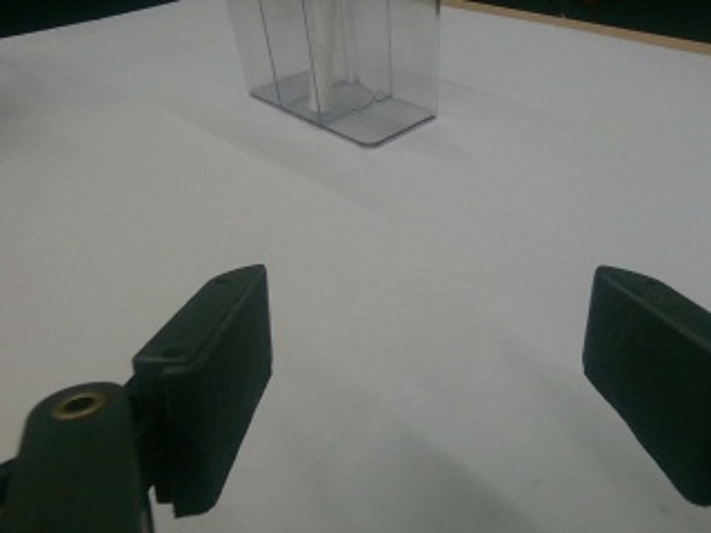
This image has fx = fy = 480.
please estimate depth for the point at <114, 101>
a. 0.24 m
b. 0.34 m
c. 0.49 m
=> b
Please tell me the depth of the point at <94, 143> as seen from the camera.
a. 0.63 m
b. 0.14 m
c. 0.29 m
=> c
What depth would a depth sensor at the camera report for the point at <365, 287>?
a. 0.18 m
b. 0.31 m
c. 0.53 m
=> a
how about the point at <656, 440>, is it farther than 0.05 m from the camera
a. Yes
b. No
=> a
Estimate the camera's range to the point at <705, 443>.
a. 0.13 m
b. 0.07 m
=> b
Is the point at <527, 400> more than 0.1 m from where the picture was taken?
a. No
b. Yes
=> b
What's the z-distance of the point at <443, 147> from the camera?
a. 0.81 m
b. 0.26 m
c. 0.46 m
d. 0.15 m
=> b
